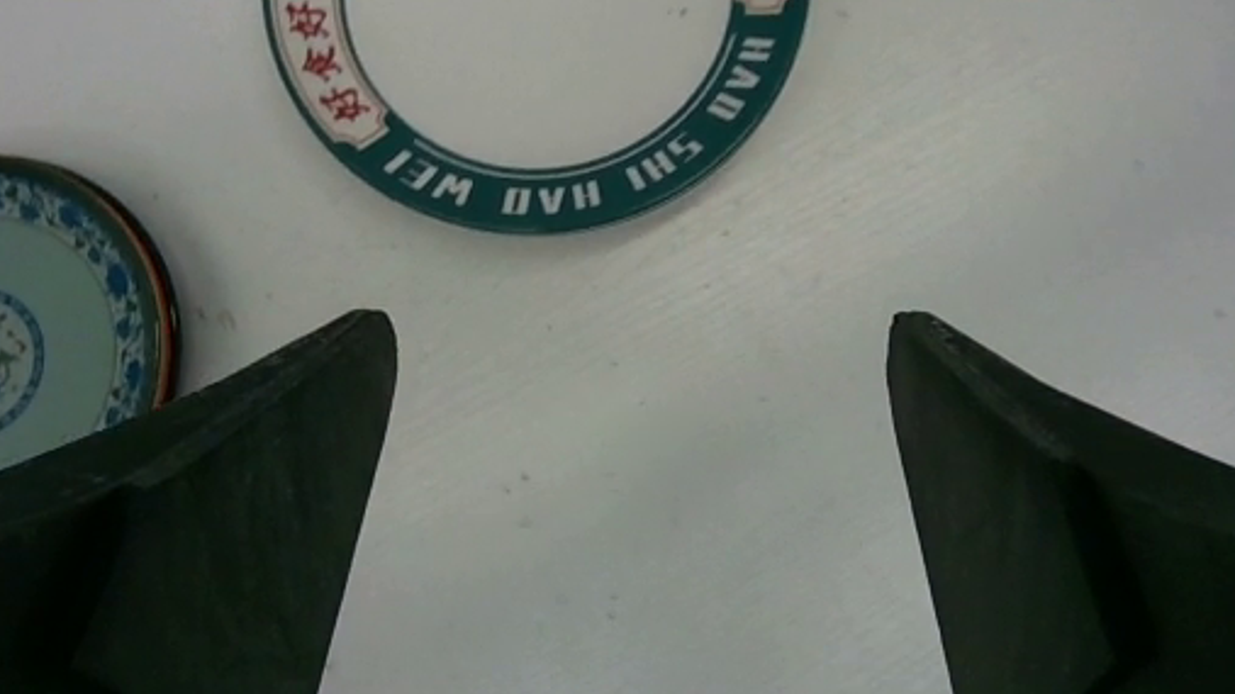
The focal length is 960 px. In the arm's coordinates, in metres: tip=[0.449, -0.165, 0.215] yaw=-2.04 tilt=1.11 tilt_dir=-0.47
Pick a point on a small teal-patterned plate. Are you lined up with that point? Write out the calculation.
Small teal-patterned plate: at (8, 327)
Spot straight below the gripper: (653, 397)
Gap right in the image ≈ -0.225 m
Gap up in the image ≈ 0.023 m
Image right, in the arm's axes = (cos(yaw), sin(yaw)) = (cos(-2.04), sin(-2.04)) = (-0.452, -0.892)
Image up, in the arm's axes = (-sin(yaw), cos(yaw)) = (0.892, -0.452)
Move = gap right × image right + gap up × image up = -0.225 × (-0.452, -0.892) + 0.023 × (0.892, -0.452) = (0.122, 0.190) m
New position = tip + move = (0.449, -0.165) + (0.122, 0.190) = (0.571, 0.025) m
Distance to move = √(0.122² + 0.190²) = 0.226 m
Lined up (within 0.02 m)? 0.226 ≥ 0.02, so no
